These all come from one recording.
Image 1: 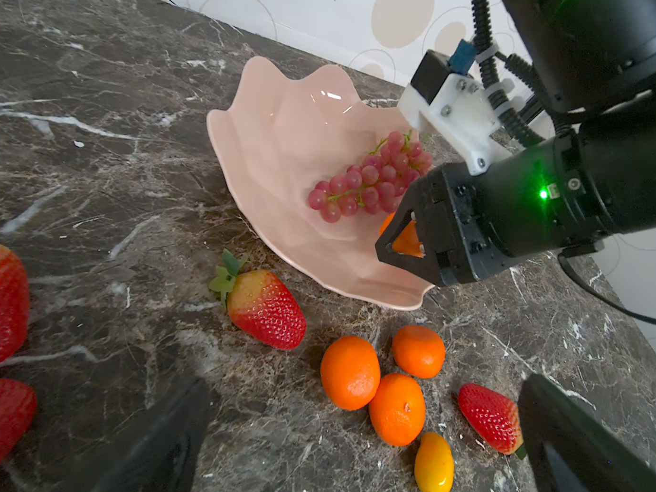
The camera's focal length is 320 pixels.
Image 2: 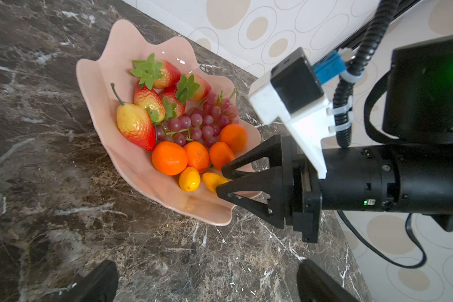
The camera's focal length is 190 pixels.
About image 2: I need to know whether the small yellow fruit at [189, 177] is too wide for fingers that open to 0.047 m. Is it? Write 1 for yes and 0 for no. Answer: 0
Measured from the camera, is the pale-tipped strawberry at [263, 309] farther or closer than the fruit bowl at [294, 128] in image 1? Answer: closer
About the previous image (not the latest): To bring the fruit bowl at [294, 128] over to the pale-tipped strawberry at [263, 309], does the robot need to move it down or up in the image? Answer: down
